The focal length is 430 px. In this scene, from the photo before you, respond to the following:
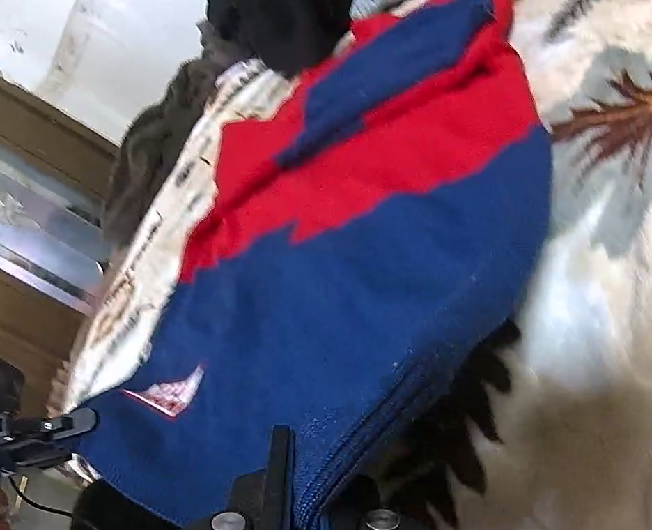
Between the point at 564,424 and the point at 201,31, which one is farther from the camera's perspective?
the point at 201,31

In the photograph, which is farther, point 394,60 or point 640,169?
point 394,60

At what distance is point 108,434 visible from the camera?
253mm

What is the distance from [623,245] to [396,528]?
12.7 centimetres

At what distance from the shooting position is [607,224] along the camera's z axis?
140 millimetres

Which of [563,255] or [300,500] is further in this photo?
[563,255]

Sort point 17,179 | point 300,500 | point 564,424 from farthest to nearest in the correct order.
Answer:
point 17,179, point 564,424, point 300,500

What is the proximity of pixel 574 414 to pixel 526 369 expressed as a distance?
26mm

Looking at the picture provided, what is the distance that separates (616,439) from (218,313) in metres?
0.278

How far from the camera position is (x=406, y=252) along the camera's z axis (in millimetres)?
213

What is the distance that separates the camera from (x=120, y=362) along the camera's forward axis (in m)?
0.468

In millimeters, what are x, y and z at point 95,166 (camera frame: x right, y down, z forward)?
(-772, -361, 1290)

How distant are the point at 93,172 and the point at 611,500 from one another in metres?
1.523

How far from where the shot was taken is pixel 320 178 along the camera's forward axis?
1.100 ft

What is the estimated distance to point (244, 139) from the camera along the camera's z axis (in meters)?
0.486

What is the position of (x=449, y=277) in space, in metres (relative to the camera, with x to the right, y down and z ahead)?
(0.053, 0.004, 0.178)

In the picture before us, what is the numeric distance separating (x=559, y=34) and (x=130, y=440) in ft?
1.284

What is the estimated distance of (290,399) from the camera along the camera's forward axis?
8.11 inches

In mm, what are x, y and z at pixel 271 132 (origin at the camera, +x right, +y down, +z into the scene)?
(-55, -139, 432)

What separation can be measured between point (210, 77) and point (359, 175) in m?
0.696

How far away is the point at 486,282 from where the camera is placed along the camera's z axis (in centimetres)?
15.2

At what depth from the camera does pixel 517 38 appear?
267mm

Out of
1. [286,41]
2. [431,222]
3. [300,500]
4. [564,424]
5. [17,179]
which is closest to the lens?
[300,500]
